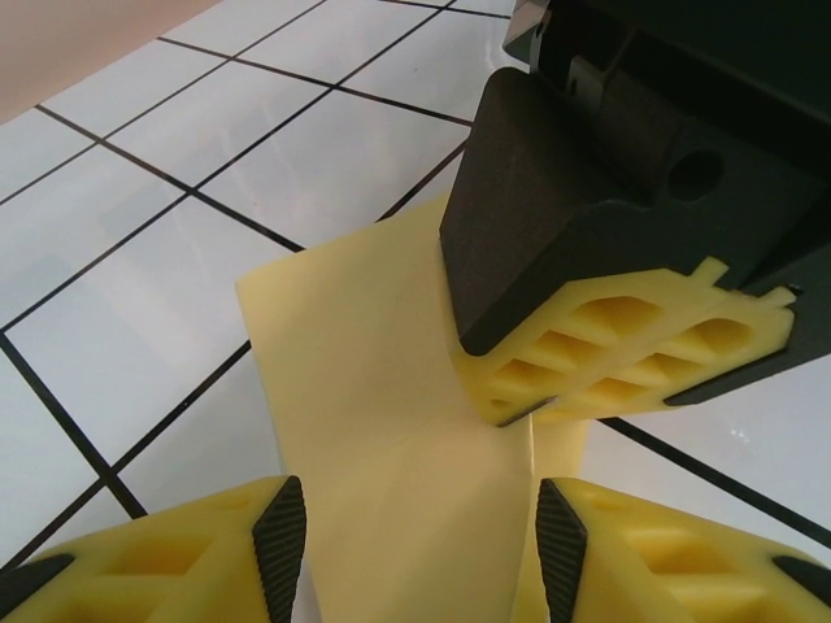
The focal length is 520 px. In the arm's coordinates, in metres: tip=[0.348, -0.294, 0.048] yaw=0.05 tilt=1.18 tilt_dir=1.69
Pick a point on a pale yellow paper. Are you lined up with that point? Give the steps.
Pale yellow paper: pixel (420, 492)
Going straight down, the gripper lands at: (448, 561)
Gap right in the image: about -0.006 m
Gap up in the image: about 0.017 m
Image right, in the arm's axes = (cos(yaw), sin(yaw)) = (cos(0.05), sin(0.05)) = (0.999, 0.050)
Image up, in the arm's axes = (-sin(yaw), cos(yaw)) = (-0.050, 0.999)
Move = gap right * image right + gap up * image up = -0.006 * (0.999, 0.050) + 0.017 * (-0.050, 0.999) = (-0.007, 0.017) m
Target = tip + move = (0.348, -0.294) + (-0.007, 0.017) = (0.341, -0.277) m
Distance to move = sqrt((-0.007)^2 + 0.017^2) = 0.018 m
Lined up (within 0.02 m)? 0.018 < 0.02, so yes
